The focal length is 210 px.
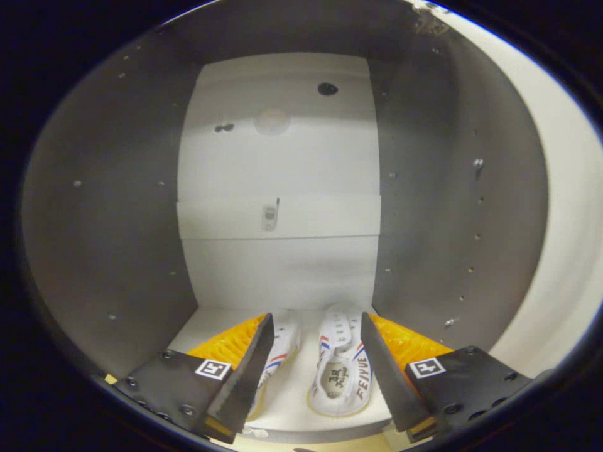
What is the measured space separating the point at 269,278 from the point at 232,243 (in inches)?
3.70

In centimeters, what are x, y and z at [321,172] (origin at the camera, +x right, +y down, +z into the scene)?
(3.0, -9.9, 32.2)

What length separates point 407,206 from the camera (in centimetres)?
23.3

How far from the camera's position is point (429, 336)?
161 mm

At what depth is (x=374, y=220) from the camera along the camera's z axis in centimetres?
32.9

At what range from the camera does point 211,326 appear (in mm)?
286

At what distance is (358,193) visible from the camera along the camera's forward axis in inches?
12.82

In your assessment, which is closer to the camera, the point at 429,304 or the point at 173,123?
the point at 429,304

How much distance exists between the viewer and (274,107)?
304 mm

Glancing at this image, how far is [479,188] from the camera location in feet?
0.359

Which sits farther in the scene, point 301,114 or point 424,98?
point 301,114

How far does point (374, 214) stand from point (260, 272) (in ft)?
0.732

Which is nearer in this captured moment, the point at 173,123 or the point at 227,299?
the point at 173,123

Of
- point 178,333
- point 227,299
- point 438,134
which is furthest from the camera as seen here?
point 227,299

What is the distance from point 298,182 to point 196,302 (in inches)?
12.57

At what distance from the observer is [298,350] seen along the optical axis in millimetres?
220

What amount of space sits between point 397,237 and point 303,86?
0.349 m

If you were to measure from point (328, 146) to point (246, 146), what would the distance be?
136mm

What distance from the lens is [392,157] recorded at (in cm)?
26.2

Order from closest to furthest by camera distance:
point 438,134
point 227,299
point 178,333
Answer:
1. point 438,134
2. point 178,333
3. point 227,299

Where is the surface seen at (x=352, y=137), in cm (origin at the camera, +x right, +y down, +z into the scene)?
(8.2, -17.5, 31.4)

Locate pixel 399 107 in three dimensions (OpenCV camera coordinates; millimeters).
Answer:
(127, -190, 213)

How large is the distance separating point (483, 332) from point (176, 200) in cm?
43.9
